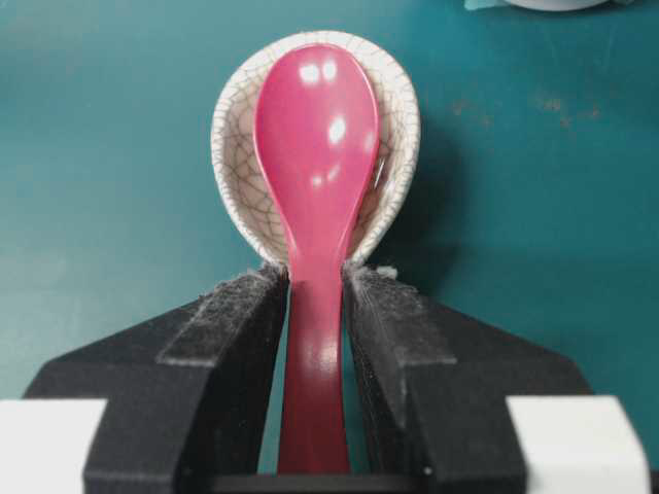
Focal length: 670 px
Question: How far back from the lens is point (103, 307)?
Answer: Roughly 21.9 cm

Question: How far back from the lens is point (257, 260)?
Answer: Roughly 22.0 cm

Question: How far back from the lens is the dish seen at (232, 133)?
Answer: Roughly 21.2 cm

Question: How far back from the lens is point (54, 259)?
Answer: Roughly 23.0 cm

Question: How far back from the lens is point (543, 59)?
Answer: Roughly 24.3 cm

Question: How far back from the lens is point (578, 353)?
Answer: Roughly 19.4 cm

